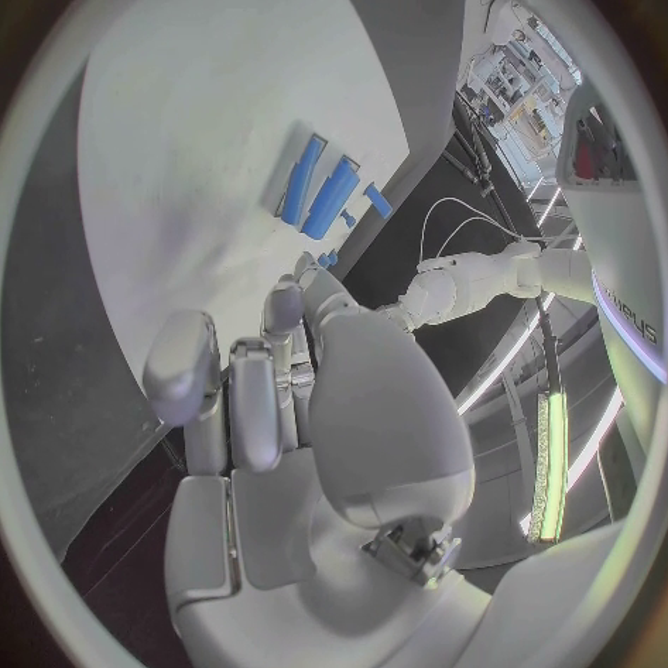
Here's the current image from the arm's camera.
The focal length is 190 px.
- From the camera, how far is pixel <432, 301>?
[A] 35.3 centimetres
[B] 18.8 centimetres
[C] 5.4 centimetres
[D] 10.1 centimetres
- [A] 35.3 centimetres
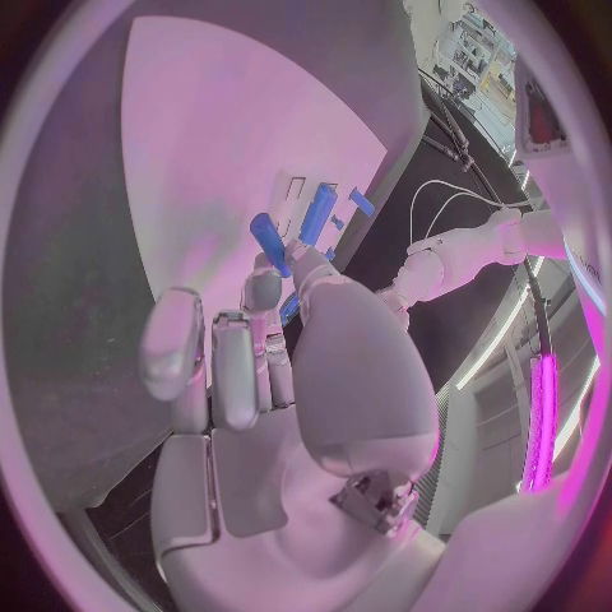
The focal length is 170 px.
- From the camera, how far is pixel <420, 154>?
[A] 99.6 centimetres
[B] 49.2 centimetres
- [B] 49.2 centimetres
